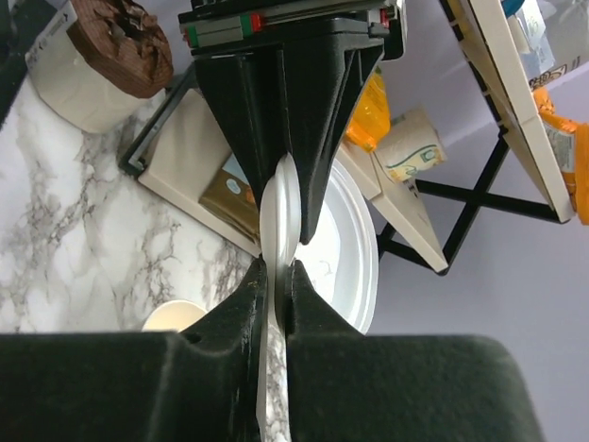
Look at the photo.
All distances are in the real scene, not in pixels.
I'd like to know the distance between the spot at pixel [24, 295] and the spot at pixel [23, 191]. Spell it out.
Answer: Ten centimetres.
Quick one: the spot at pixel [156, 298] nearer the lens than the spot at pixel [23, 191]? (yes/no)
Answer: No.
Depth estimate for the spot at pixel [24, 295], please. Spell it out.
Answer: Thirty-two centimetres.
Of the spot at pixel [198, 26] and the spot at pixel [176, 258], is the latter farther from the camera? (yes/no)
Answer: Yes.
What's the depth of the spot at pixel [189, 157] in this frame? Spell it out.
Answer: Fifty-five centimetres.
